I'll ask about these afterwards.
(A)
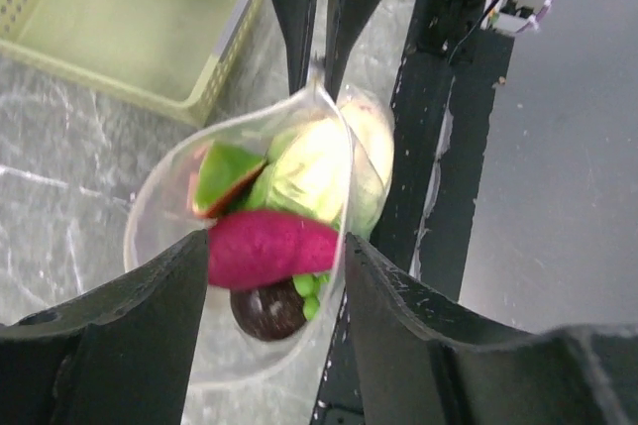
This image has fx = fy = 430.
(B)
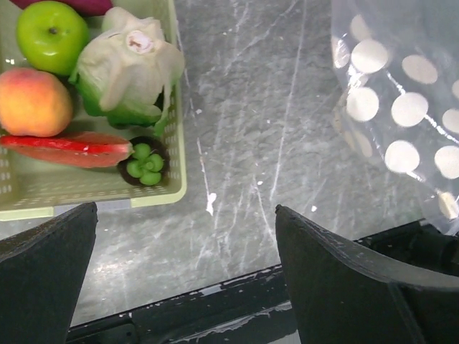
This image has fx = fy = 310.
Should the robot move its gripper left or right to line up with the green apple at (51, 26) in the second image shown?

Left.

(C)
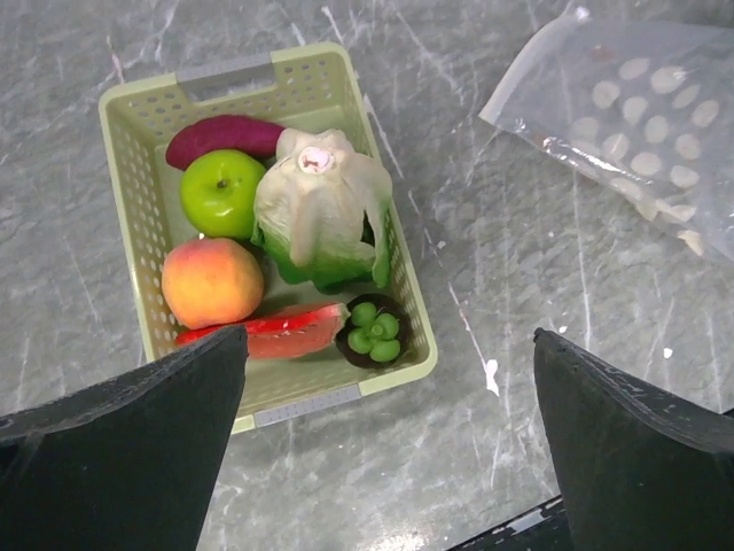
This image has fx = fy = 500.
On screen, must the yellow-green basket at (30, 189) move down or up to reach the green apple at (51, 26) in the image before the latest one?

Up.

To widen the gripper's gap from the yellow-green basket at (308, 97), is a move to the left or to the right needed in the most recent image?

Right.

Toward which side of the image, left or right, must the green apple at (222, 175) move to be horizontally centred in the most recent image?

Right.

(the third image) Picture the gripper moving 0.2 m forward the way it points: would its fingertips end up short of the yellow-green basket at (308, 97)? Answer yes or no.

Yes.

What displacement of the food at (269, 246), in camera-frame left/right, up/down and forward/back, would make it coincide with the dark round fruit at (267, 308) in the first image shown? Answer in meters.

Left 0.004 m / down 0.051 m / forward 0.041 m.

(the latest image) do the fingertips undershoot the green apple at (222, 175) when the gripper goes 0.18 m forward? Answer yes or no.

Yes.

